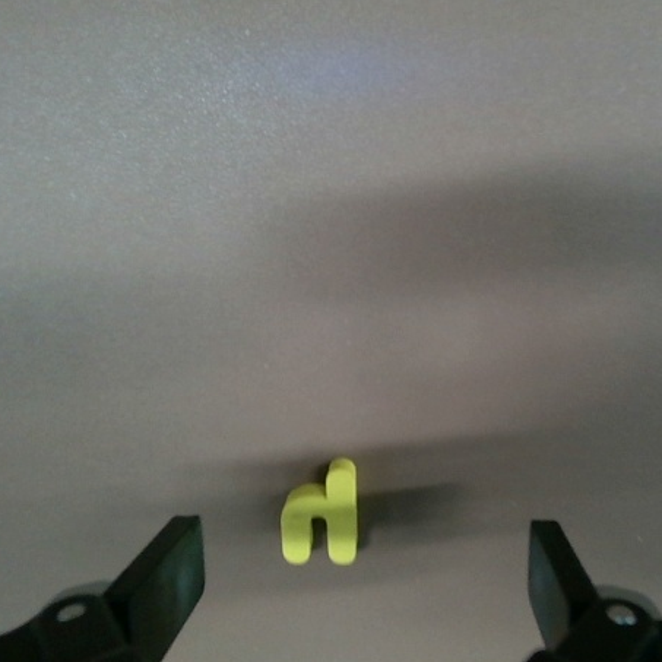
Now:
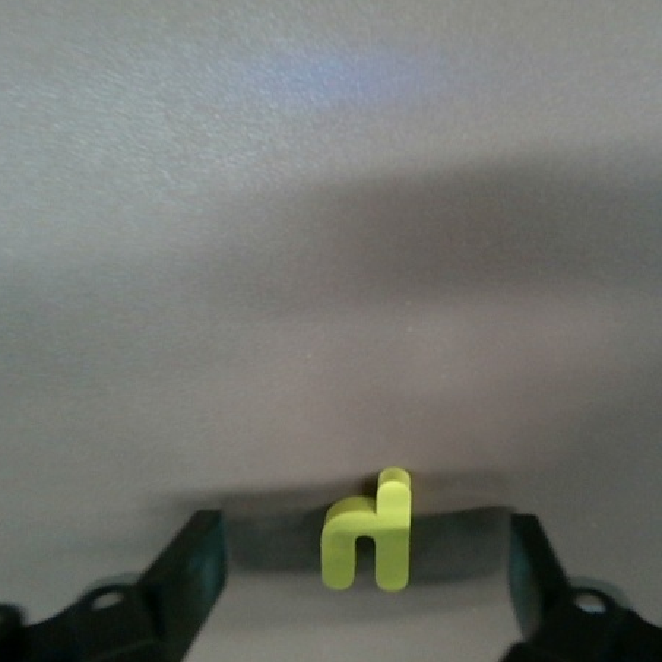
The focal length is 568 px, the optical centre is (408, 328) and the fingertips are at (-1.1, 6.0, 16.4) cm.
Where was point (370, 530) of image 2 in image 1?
[323, 512]
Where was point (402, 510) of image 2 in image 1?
[349, 494]
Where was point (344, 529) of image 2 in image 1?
[300, 512]
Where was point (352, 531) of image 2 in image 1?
[307, 513]
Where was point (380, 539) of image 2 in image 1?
[331, 520]
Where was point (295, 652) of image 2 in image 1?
[264, 616]
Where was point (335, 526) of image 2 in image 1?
[292, 509]
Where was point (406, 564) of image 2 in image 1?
[355, 541]
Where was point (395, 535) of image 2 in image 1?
[344, 516]
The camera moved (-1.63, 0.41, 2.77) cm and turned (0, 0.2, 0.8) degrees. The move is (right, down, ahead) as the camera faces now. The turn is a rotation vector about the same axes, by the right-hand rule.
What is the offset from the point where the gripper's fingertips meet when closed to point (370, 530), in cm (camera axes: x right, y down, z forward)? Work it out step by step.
Same point in image 1: (323, 512)
Lens distortion: small
With the camera's turn undone = (323, 512) rotated by (0, -0.2, -0.8) degrees = (324, 513)
Shift in x = 324 − 370 = -46 px
Pixels from centre = 324 − 408 = -84 px
Depth = (focal length × move right − pixels from centre × move ahead) ÷ shift = (568 × (-1.63) − (-84) × 2.77) ÷ (-46) = (-925.84 − (-232.68)) ÷ (-46) = -693.16 ÷ (-46) = 15.1 cm
Right of the camera = (x − centre x) × depth ÷ focal length = (370 − 408) × 15.1 ÷ 568 = -1.0 cm
Down from the camera = (y − centre y) × depth ÷ focal length = (530 − 328) × 15.1 ÷ 568 = 5.4 cm
Offset = (right, down, depth) − fingertips = (-1.0, 5.4, 15.1) − (-1.1, 6.0, 16.4) = (0.1, -0.6, -1.3) cm
Would the fingertips close on that exact spot? yes
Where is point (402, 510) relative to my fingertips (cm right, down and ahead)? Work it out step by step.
Same point in image 1: (349, 494)
Lens distortion: small
With the camera's turn undone = (349, 494) rotated by (0, -0.2, -0.8) degrees = (349, 495)
Shift in x = 349 − 402 = -53 px
Pixels from centre = 349 − 408 = -59 px
Depth = (focal length × move right − pixels from centre × move ahead) ÷ shift = (568 × (-1.63) − (-59) × 2.77) ÷ (-53) = (-925.84 − (-163.43)) ÷ (-53) = -762.41 ÷ (-53) = 14.4 cm
Right of the camera = (x − centre x) × depth ÷ focal length = (402 − 408) × 14.4 ÷ 568 = -0.2 cm
Down from the camera = (y − centre y) × depth ÷ focal length = (510 − 328) × 14.4 ÷ 568 = 4.6 cm
Offset = (right, down, depth) − fingertips = (-0.2, 4.6, 14.4) − (-1.1, 6.0, 16.4) = (0.9, -1.4, -2.0) cm
Would the fingertips close on that exact spot? maybe
